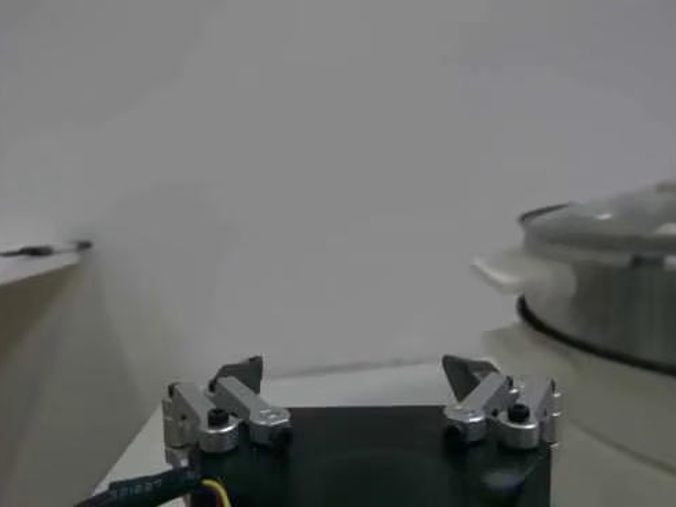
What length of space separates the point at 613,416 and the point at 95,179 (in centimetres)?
62.6

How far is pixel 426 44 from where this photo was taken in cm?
58.8

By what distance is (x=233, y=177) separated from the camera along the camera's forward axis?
60.7cm

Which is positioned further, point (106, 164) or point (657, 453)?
point (106, 164)

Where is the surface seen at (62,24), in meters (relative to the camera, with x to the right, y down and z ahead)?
(-0.356, -0.296, 0.576)

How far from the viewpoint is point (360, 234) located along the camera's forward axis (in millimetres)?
621

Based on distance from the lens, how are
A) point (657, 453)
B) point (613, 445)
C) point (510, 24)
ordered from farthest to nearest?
1. point (510, 24)
2. point (613, 445)
3. point (657, 453)

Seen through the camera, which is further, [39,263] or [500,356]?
[39,263]

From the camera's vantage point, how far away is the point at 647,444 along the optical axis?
247 mm

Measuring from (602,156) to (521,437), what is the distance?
1.916 feet

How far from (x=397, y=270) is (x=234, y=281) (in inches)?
8.88

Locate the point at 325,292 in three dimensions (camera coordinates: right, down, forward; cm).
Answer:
(-1.8, 5.5, 63.0)

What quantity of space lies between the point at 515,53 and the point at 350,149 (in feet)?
0.81

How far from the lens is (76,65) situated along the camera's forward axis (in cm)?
58.3

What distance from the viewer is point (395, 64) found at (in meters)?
0.59

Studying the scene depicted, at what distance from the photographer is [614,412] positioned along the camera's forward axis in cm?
25.9

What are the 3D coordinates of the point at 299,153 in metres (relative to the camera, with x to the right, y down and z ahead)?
(-0.052, -0.133, 0.605)

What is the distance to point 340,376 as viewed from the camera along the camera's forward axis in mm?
619

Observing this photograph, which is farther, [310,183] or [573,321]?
[310,183]

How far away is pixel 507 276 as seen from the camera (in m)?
0.29

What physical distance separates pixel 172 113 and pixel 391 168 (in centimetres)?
29.9

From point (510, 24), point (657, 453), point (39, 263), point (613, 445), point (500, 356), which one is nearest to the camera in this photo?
point (657, 453)

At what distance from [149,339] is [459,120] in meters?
0.52
